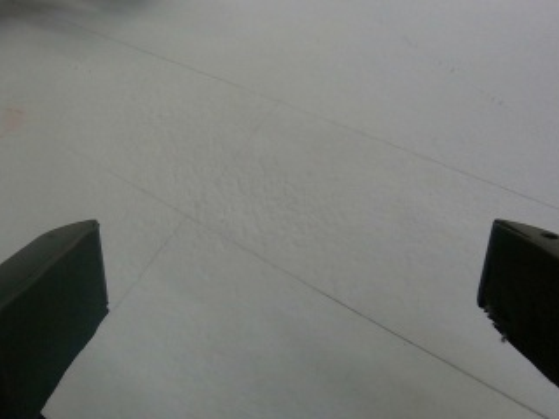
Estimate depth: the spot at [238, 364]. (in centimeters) about 16.4 cm
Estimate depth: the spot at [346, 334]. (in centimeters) about 16.8 cm
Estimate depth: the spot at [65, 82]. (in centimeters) about 26.0 cm
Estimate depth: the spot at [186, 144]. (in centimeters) about 22.5 cm
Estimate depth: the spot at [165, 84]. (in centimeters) about 25.1 cm
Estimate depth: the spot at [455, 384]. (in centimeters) about 15.7 cm
